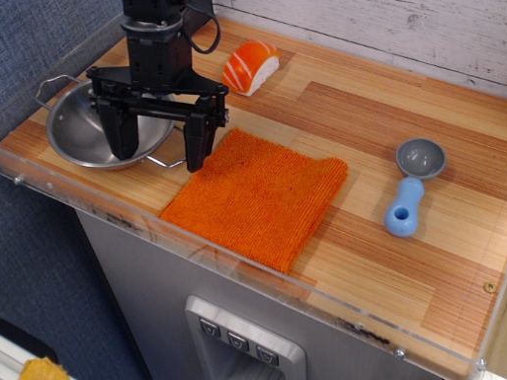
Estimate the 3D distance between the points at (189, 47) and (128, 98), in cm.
5.6
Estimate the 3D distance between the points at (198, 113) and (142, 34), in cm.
6.5
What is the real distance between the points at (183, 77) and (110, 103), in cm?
5.4
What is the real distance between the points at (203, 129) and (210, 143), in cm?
3.4
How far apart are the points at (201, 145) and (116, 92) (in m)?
0.072
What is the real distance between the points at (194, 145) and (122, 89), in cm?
6.9
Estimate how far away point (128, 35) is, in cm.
39.2
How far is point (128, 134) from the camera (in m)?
0.449
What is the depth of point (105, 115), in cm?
42.5
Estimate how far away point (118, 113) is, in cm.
42.6
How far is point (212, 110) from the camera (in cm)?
42.3
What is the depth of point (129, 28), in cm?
38.0
